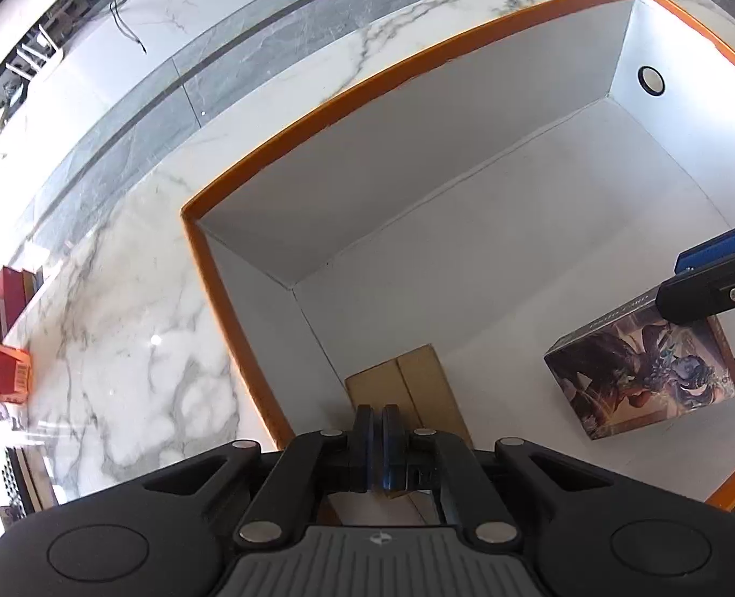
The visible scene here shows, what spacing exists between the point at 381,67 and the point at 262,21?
42.62 inches

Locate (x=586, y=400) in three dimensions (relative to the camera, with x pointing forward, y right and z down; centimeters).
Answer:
(18.0, 11.2, 5.1)

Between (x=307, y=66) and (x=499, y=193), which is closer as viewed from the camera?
(x=499, y=193)

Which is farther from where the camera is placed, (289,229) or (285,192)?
(289,229)

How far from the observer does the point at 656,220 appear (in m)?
0.217

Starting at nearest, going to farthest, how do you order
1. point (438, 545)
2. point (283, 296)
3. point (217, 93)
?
point (438, 545), point (283, 296), point (217, 93)

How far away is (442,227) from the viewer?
252 millimetres

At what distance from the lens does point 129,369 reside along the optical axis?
0.290m

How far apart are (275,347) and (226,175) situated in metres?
0.079

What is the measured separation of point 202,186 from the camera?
0.321m

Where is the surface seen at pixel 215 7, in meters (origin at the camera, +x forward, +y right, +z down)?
(1.065, -0.539, -1.032)

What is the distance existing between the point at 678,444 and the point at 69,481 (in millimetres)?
501

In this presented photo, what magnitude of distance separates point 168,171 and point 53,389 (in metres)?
0.253

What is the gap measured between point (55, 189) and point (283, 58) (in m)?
0.979

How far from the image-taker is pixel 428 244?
251 mm

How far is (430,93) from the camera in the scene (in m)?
0.177

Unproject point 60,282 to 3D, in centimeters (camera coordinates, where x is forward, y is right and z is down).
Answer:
(35.3, -34.2, -2.3)

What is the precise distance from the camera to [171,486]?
0.239ft

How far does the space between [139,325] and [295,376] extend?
201 millimetres

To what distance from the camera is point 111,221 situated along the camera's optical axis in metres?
0.350

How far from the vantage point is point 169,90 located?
106.5 cm

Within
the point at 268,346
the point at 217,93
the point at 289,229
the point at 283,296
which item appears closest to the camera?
the point at 268,346

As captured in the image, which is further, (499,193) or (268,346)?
(499,193)
